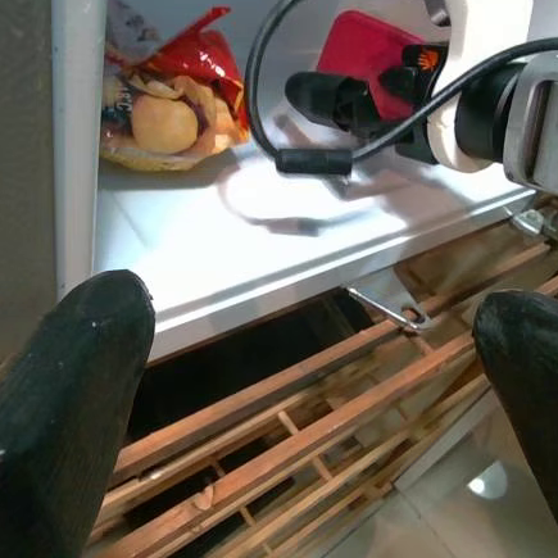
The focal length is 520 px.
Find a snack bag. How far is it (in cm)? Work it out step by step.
Position in the image: (172, 112)
Edges: (173, 169), (176, 36)
Apparent size = √((176 - 173)² + (169 - 36)²) = 133 px
True size ≈ 6.4 cm
Distance = focal length × true size / apparent size = 520 × 6.4 / 133 = 25.0 cm
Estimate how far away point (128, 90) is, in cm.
22.3
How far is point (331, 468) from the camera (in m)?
0.456
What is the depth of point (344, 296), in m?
0.305
